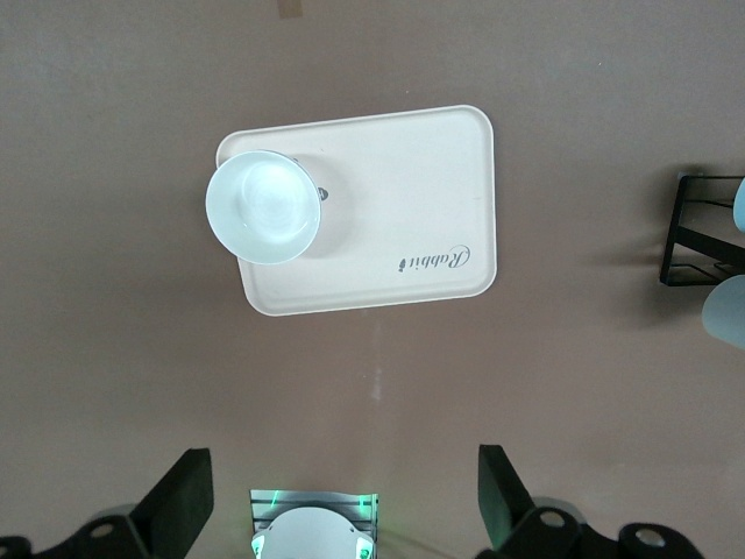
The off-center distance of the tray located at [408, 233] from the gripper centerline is 4.7 centimetres to the right.
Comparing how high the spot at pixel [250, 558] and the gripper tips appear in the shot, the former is lower.
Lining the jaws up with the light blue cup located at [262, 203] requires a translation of 11.8 centimetres to the left and 12.3 centimetres up.
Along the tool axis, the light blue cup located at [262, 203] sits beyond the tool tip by 35.6 centimetres.
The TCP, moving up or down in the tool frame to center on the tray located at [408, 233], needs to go 9.0 centimetres up.
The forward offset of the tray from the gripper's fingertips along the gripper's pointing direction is 38.1 centimetres.
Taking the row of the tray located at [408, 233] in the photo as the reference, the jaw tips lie below it.
